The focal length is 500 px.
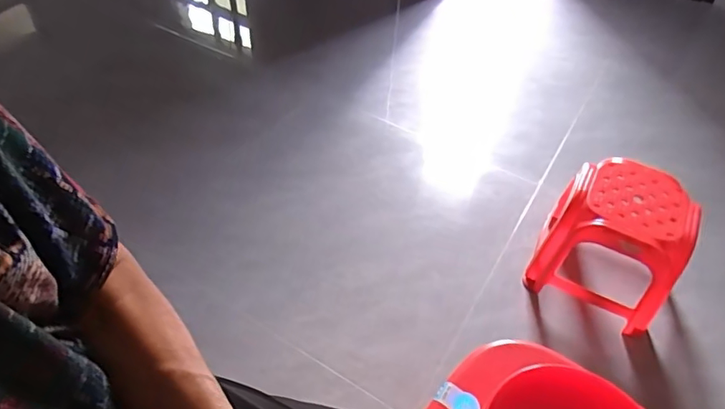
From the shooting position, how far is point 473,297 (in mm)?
1192

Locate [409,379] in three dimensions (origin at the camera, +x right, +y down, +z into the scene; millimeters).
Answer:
(97, 361, 1037)

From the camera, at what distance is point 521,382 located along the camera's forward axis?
1.690ft

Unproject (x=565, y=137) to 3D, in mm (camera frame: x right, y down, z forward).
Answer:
(662, -218, 1642)

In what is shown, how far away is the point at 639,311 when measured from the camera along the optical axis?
1.105 metres

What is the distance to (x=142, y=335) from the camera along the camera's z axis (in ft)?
1.121

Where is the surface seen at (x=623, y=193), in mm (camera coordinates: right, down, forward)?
(577, -25, 1114)

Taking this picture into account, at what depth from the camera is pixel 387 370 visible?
3.460 ft

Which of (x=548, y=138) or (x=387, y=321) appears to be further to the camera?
(x=548, y=138)

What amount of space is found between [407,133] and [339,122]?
0.240 m

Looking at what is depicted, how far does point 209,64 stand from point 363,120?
2.475ft

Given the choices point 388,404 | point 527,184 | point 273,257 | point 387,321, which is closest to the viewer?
point 388,404

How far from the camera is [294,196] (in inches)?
58.03

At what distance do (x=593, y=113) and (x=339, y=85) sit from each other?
0.922 m

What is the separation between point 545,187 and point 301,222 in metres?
0.742

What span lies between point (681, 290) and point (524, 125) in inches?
27.81

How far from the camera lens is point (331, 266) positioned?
127.4 cm

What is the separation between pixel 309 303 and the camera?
3.914ft

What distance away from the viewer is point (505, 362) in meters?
0.616

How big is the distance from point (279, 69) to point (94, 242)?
73.30 inches

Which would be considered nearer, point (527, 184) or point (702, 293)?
point (702, 293)

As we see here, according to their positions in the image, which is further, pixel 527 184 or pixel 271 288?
pixel 527 184

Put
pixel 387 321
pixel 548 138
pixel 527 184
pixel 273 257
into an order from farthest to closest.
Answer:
pixel 548 138 > pixel 527 184 > pixel 273 257 > pixel 387 321
